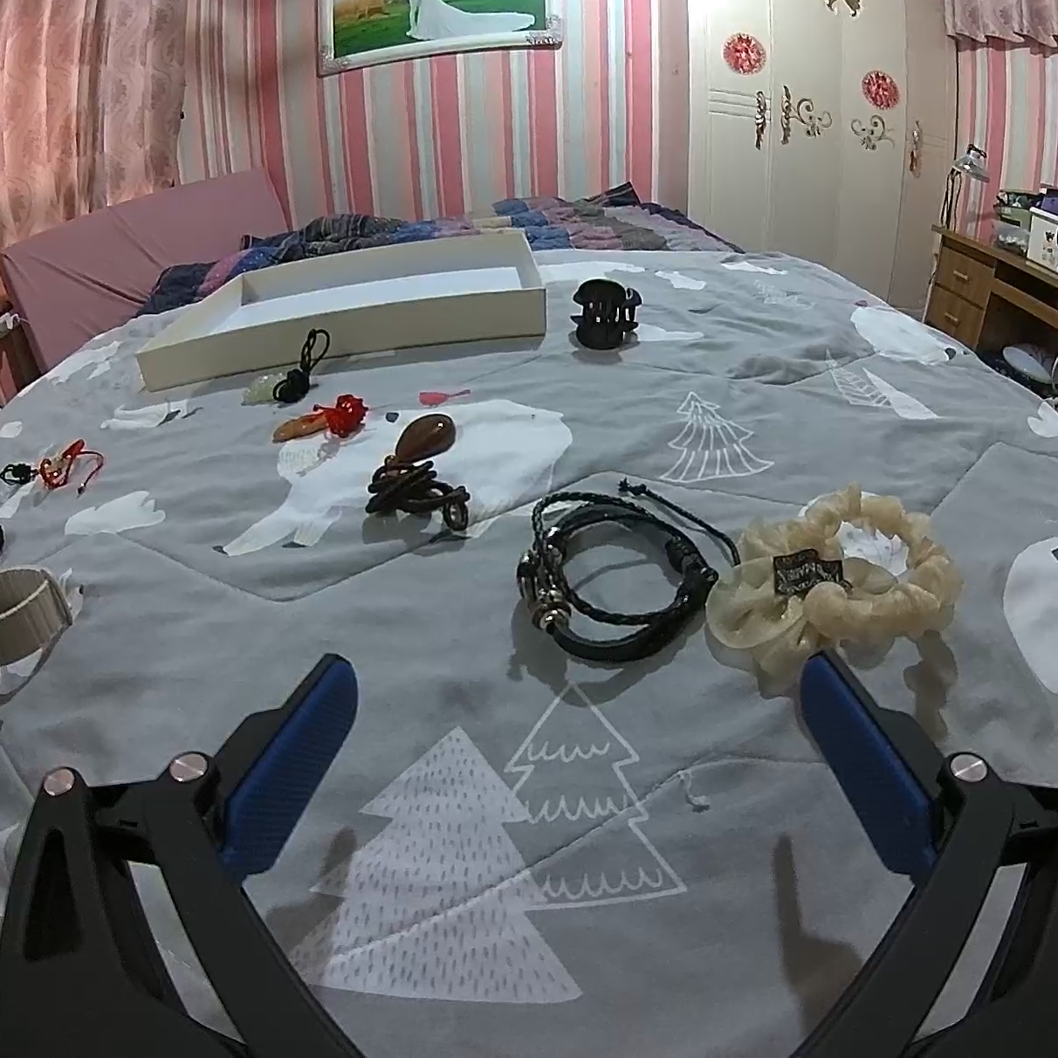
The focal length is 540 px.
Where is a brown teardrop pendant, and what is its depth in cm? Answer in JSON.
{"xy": [425, 437], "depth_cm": 24.1}
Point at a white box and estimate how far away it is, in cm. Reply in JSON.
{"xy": [260, 307], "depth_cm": 47.5}
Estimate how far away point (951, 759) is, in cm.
6.3
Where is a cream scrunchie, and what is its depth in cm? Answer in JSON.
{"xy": [779, 630], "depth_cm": 14.8}
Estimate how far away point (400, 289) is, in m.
0.475
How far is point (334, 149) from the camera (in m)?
2.348
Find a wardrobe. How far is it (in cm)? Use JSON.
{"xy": [808, 71], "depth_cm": 177.5}
